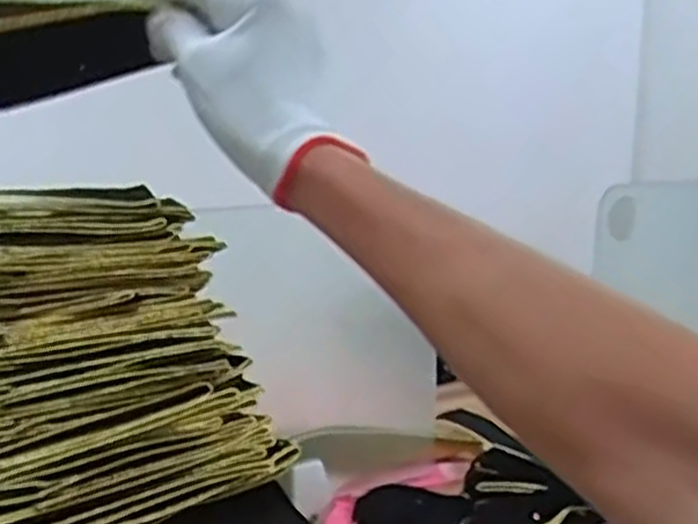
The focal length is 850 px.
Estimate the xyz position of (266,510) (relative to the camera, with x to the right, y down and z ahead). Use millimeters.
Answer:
(-46, 138, 469)

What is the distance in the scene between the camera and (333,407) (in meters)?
1.152

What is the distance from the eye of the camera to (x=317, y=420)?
3.852 ft

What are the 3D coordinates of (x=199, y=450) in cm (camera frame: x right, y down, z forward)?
(-7.8, 9.8, 44.1)

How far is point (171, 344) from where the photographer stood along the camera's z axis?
1.547 ft

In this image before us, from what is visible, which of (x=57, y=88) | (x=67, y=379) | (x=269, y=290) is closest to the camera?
(x=67, y=379)

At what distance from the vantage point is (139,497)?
16.21 inches

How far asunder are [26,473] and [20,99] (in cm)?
22.0

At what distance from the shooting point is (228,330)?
45.21 inches

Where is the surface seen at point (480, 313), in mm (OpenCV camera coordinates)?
(50, 20, 326)

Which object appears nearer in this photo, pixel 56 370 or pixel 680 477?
pixel 680 477

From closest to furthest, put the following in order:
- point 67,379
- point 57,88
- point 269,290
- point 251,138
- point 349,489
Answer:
point 251,138, point 67,379, point 57,88, point 349,489, point 269,290

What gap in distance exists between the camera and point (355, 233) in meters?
0.378

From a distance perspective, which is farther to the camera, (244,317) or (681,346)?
(244,317)

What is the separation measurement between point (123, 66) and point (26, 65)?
2.19 inches

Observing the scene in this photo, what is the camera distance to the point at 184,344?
18.58 inches

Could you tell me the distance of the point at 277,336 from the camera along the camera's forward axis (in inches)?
44.40

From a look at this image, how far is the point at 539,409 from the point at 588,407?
0.021m

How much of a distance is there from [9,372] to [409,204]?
0.790ft

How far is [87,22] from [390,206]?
0.729 ft

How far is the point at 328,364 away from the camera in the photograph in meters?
1.115

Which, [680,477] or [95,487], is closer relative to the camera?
[680,477]

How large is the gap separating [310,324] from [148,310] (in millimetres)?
590
